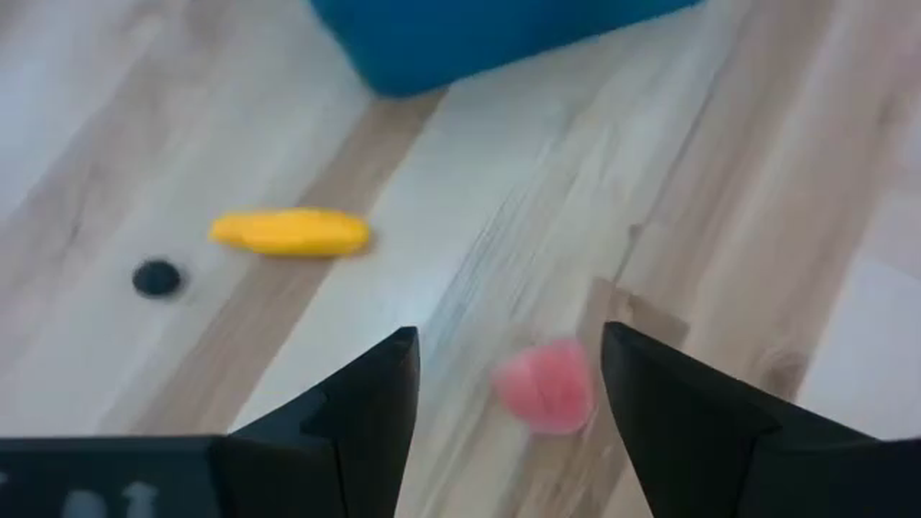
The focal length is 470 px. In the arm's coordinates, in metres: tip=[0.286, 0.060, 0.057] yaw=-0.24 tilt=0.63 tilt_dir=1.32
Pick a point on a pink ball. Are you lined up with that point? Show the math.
Pink ball: pixel (541, 382)
Spot straight below the gripper: (491, 366)
Error right in the picture ≈ 0.018 m
Error up in the picture ≈ -0.006 m
Picture right, in the arm's axes = (cos(yaw), sin(yaw)) = (cos(-0.24), sin(-0.24)) = (0.971, -0.238)
Picture up, in the arm's axes = (-sin(yaw), cos(yaw)) = (0.238, 0.971)
Move = error right * picture right + error up * picture up = 0.018 * (0.971, -0.238) + (-0.006) * (0.238, 0.971) = (0.016, -0.010) m
Target = tip + move = (0.286, 0.060) + (0.016, -0.010) = (0.302, 0.050) m
Length of the move = sqrt(0.016^2 + (-0.010)^2) = 0.019 m
Lined up (within 0.02 m)? 0.019 < 0.02, so yes
